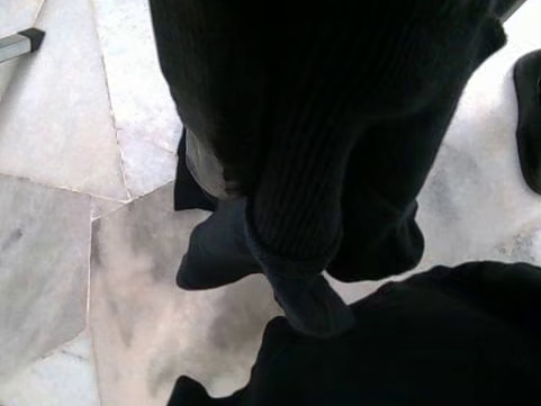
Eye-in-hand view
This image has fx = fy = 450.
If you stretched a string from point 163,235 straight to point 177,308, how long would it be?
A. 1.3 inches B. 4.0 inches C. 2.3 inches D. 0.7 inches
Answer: B. 4.0 inches
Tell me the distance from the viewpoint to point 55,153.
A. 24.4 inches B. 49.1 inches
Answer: A. 24.4 inches
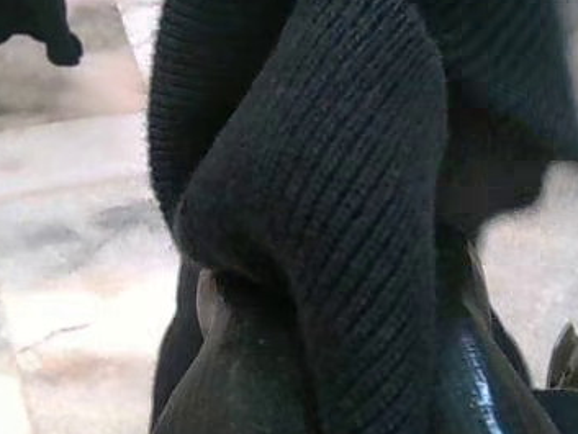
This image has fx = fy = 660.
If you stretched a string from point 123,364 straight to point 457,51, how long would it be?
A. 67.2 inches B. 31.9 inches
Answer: B. 31.9 inches
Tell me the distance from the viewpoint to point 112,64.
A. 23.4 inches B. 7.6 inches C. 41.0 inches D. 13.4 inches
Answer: C. 41.0 inches
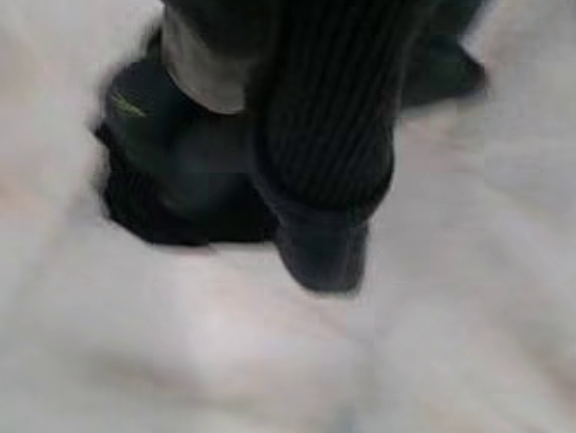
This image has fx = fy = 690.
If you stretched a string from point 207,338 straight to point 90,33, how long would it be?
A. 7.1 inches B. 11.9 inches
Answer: B. 11.9 inches
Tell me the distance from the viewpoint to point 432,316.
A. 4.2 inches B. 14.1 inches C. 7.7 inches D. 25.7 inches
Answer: D. 25.7 inches
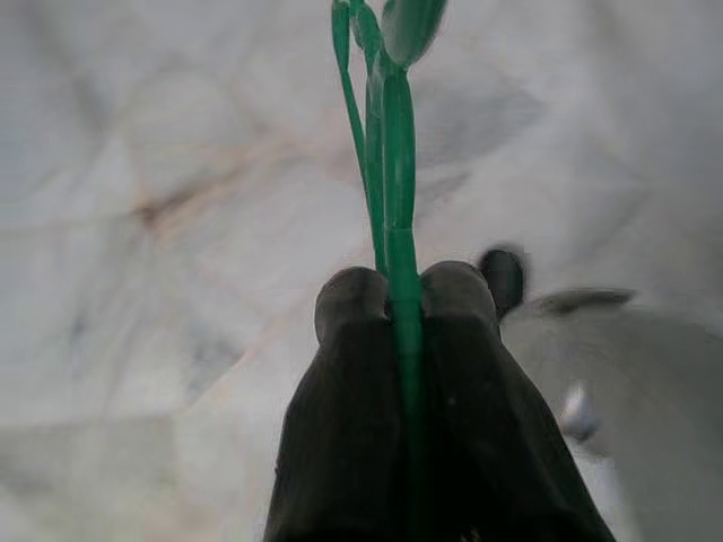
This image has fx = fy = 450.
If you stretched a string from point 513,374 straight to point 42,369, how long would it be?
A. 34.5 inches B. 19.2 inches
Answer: A. 34.5 inches
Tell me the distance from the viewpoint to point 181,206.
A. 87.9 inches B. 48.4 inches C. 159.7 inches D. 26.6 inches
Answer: D. 26.6 inches
